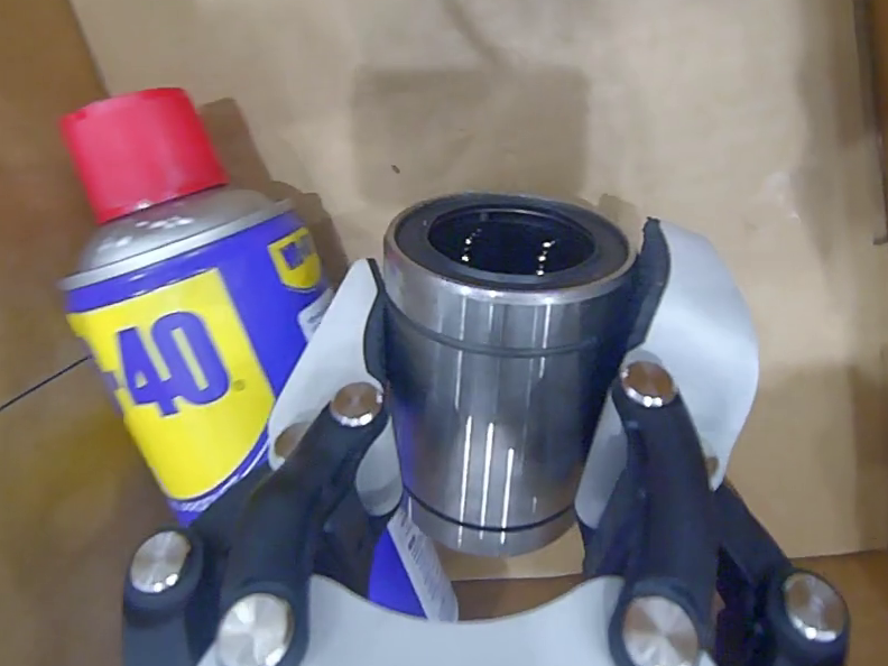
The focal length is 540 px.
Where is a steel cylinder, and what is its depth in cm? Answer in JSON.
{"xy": [490, 392], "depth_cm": 10.1}
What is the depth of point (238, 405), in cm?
12.9
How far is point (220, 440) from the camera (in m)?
0.130
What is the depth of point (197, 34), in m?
0.160
